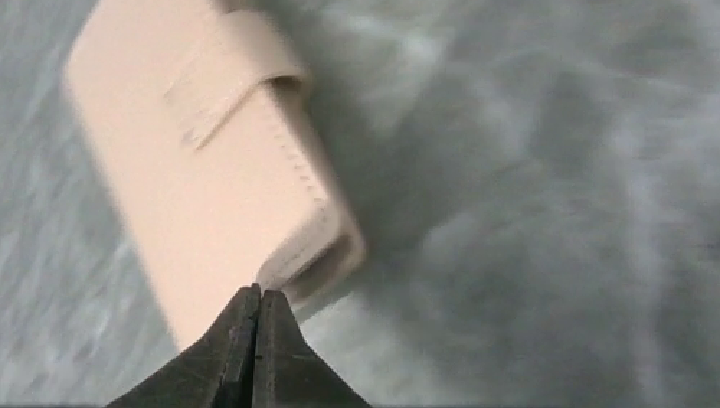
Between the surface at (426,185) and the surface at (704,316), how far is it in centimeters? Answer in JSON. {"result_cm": 6.0}
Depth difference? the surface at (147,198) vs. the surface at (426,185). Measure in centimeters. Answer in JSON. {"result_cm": 2.8}
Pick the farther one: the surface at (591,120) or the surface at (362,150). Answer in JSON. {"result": "surface at (362,150)"}
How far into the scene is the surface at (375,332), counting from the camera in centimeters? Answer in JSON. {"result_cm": 15.6}
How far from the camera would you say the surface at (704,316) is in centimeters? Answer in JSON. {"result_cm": 11.8}
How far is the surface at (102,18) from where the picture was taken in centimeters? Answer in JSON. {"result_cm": 18.3}
